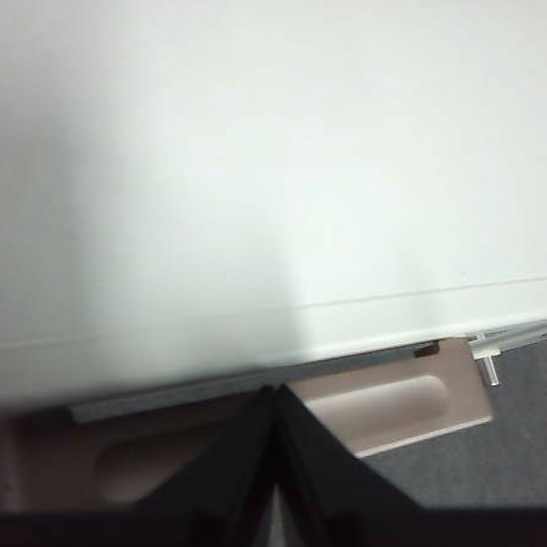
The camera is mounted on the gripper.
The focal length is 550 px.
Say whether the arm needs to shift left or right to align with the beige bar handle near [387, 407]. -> right
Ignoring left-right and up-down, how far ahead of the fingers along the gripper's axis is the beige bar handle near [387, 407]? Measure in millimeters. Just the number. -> 27
